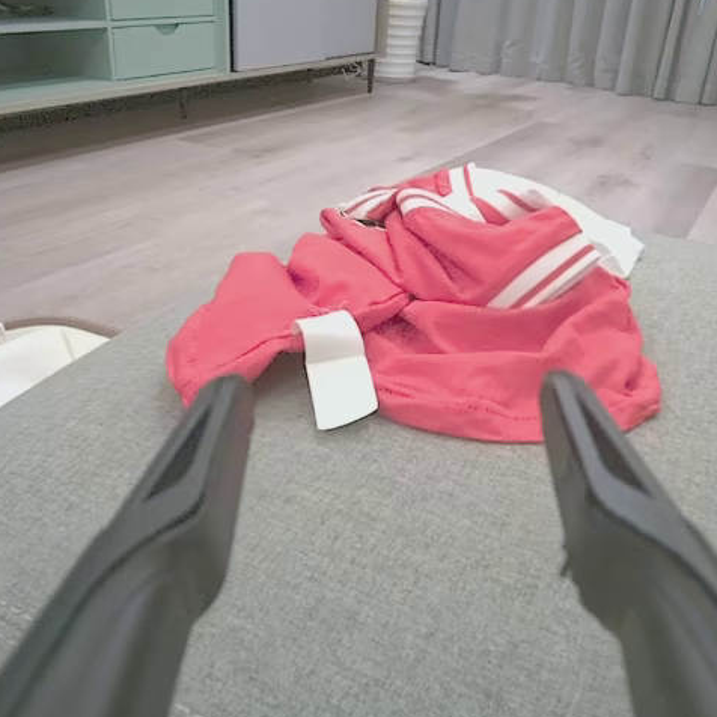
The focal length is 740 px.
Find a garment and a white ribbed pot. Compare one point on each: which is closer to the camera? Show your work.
Garment: pixel (461, 256), depth: about 34.5 cm
White ribbed pot: pixel (408, 8), depth: about 324.9 cm
Comparison: 34.5 < 324.9
Closer: garment
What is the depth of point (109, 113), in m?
2.41
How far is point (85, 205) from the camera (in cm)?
162.1
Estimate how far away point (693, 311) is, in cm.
38.8
